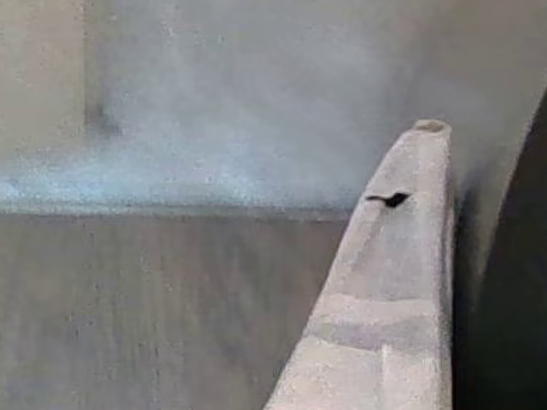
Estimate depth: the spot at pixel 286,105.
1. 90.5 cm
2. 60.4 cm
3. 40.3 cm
3
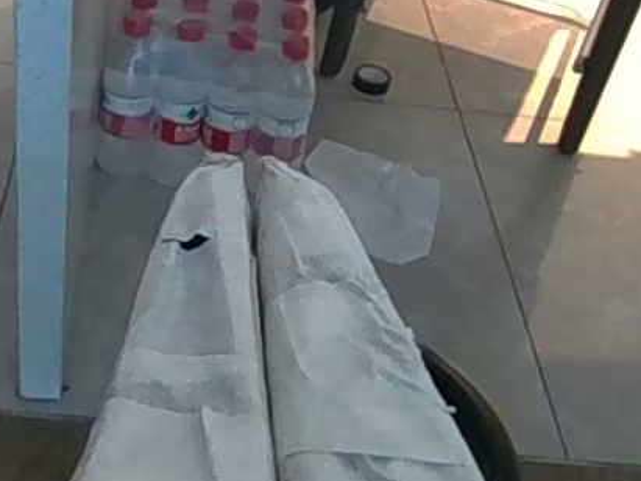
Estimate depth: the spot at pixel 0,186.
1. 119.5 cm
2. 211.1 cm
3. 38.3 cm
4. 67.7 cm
1
